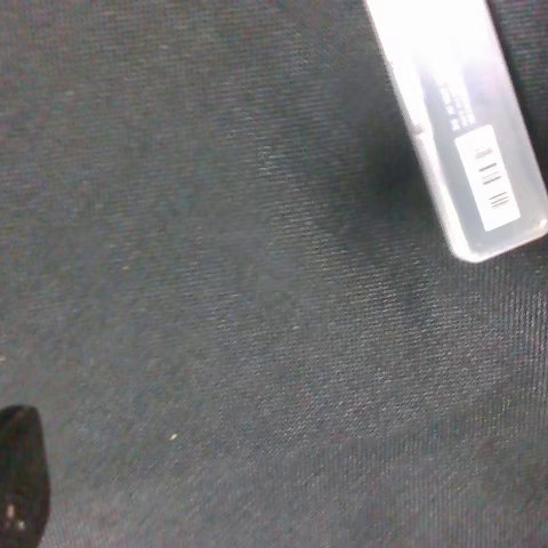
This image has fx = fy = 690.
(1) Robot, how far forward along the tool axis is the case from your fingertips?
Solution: About 133 mm
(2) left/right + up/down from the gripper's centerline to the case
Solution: Right: 51 mm; up: 31 mm
